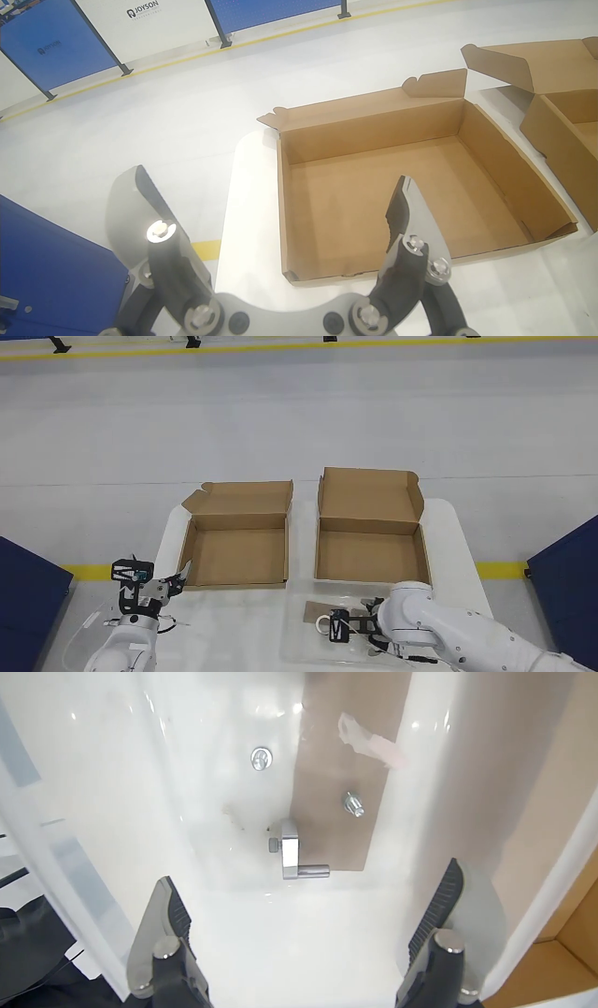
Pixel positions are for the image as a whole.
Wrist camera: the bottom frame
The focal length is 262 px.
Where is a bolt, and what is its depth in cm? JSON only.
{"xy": [353, 803], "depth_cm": 16.7}
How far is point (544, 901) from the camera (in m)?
0.11
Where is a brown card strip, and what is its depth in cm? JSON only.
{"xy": [334, 767], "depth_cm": 16.5}
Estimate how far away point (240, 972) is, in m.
0.27
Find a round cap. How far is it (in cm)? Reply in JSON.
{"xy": [261, 759], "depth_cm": 15.8}
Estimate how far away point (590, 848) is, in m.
0.09
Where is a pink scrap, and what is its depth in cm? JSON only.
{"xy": [370, 742], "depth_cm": 15.9}
